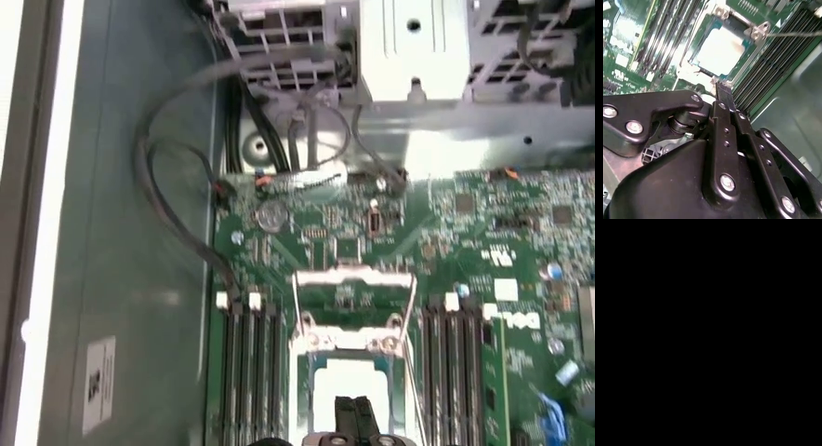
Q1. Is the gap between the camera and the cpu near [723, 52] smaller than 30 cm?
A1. yes

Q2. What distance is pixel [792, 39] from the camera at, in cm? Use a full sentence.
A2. From the viewpoint of this photo, pixel [792, 39] is 19.9 cm away.

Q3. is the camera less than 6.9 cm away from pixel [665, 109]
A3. no

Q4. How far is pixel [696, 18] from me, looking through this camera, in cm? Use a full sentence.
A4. The distance between the lens and pixel [696, 18] is 18.5 cm.

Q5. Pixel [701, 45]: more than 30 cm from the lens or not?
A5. no

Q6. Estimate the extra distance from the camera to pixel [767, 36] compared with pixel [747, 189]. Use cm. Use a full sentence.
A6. In this image, pixel [767, 36] is behind pixel [747, 189] by roughly 12.3 cm.

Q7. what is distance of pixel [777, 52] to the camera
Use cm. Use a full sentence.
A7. The camera sees pixel [777, 52] at a depth of 20.8 cm.

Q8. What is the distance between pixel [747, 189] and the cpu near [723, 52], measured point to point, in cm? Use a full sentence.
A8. Measured in 3D, the distance from pixel [747, 189] to the cpu near [723, 52] is 15.8 cm.

